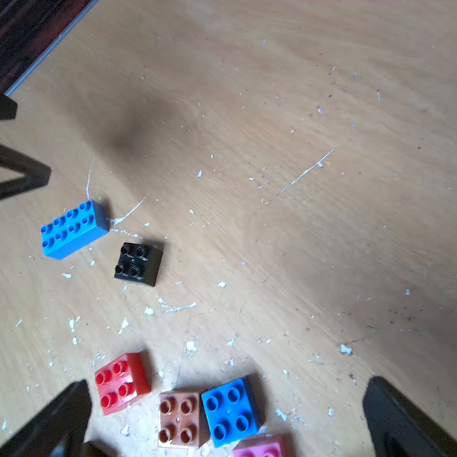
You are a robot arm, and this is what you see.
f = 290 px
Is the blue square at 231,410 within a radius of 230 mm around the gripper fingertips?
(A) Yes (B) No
(A) Yes
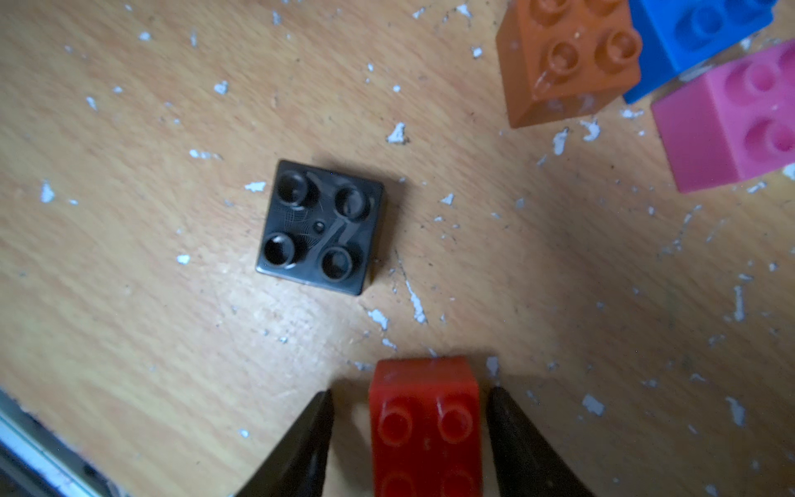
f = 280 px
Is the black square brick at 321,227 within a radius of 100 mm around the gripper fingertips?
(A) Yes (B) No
(A) Yes
